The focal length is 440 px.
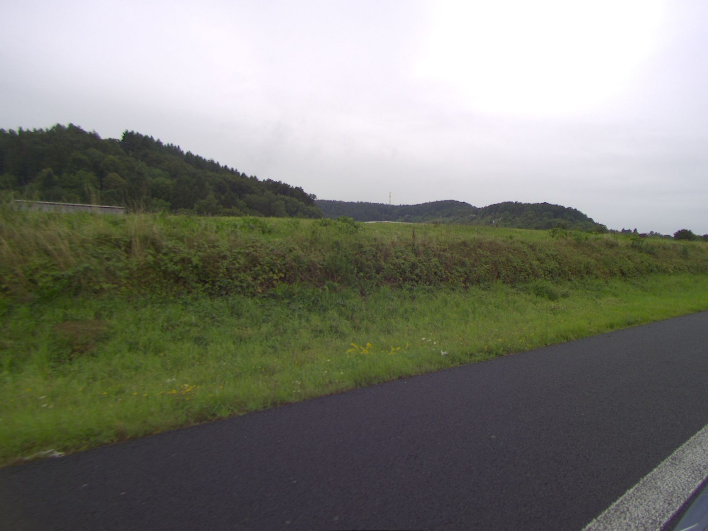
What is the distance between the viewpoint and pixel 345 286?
1102cm

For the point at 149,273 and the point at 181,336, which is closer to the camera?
the point at 181,336

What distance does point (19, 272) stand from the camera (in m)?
7.43

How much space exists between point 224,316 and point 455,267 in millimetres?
8276

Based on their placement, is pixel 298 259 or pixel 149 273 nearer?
pixel 149 273

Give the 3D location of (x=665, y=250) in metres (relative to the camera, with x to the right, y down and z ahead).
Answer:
(20.57, -0.94, 28.01)

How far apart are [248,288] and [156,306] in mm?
1847

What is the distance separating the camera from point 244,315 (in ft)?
28.1

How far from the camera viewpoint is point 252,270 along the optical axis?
964 centimetres

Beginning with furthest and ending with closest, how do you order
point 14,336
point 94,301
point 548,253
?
1. point 548,253
2. point 94,301
3. point 14,336

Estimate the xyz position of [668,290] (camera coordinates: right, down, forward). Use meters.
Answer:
(15.49, 1.16, 20.89)

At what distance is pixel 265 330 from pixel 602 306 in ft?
37.1

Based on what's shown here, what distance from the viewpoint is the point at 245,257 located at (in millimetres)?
9894

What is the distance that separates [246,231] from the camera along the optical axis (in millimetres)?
12393

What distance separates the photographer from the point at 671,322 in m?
10.9

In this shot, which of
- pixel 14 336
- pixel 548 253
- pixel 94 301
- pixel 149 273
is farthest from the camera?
pixel 548 253

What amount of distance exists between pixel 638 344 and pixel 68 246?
10.4 m

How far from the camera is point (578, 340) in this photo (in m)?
8.45

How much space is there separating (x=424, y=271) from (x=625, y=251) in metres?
17.1

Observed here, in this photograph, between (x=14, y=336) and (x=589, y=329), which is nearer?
(x=14, y=336)

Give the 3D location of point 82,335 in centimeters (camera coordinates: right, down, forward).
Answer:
(-390, 96, 655)

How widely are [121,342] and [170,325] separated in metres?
1.03

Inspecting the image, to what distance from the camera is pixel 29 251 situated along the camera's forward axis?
779 cm
